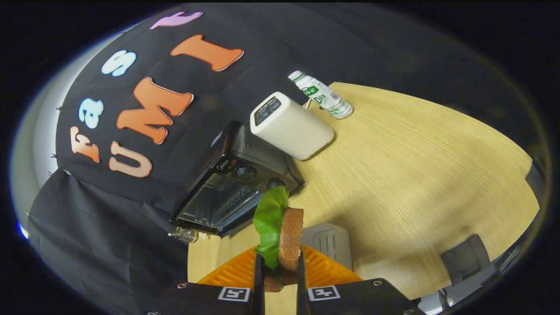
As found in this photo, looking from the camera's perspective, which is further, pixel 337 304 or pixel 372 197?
pixel 372 197

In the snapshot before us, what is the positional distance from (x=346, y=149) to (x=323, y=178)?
8.6cm

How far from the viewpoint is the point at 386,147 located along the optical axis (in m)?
0.29

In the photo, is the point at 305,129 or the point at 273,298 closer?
the point at 273,298

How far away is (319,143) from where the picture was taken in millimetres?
415

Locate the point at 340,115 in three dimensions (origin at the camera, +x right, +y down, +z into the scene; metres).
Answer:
(0.149, -0.125, 0.434)

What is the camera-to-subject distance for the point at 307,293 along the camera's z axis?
62mm

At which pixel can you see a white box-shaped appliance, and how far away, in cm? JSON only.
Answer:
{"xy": [290, 125], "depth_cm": 37.7}

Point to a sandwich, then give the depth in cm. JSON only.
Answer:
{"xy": [283, 235], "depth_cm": 11.5}

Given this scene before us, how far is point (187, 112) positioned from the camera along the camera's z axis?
67.8cm

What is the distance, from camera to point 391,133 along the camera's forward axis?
300mm

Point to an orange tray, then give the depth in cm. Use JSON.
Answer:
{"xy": [237, 269], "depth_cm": 9.2}

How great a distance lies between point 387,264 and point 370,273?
2.9 centimetres

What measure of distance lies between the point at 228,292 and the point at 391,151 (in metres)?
0.32

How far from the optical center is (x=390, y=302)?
43 millimetres

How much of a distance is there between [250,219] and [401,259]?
387 mm

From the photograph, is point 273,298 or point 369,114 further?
point 369,114

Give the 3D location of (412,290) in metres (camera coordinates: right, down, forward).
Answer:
(0.170, 0.179, 0.122)

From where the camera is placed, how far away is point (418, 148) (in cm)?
23.9

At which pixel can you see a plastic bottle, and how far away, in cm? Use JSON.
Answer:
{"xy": [321, 94], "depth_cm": 39.3}

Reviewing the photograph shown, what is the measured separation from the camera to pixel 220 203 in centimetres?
58.0

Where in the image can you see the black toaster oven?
(229, 190)

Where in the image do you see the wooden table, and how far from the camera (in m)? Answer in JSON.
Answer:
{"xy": [421, 187], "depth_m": 0.204}
